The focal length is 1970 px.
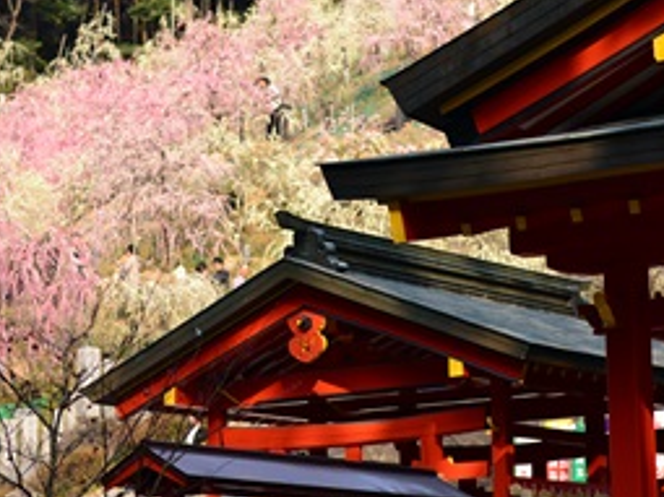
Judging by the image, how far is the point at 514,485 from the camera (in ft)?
51.1

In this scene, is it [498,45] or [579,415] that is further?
[579,415]

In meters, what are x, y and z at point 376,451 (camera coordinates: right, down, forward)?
(0.67, 3.06, 29.86)

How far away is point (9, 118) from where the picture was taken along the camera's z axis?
49634mm

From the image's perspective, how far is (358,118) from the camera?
5026 centimetres

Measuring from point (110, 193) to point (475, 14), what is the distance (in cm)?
1250

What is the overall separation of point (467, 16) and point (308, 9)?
5.35 metres

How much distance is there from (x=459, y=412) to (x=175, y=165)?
1056 inches

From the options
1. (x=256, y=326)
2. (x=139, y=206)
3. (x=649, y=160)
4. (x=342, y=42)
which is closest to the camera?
(x=649, y=160)

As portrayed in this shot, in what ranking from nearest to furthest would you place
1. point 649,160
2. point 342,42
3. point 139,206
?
point 649,160
point 139,206
point 342,42

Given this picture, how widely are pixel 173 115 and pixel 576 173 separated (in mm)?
35921

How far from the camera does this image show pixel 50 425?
10810 millimetres

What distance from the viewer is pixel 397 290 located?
16.5 metres

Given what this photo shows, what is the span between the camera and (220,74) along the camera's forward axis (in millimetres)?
48779

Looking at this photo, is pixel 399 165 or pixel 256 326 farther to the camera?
pixel 256 326

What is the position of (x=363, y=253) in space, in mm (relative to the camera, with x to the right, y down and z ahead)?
(276, 45, 17467)

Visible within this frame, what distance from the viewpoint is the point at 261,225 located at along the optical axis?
42.6m

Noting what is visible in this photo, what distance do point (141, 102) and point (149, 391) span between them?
29547 millimetres

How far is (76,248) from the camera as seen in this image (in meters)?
40.4

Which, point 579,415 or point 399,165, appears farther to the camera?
point 579,415

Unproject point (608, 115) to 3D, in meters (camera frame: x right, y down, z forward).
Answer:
(1.52, -0.73, 10.84)

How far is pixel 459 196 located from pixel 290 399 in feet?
25.3

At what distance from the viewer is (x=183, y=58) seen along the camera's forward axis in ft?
169
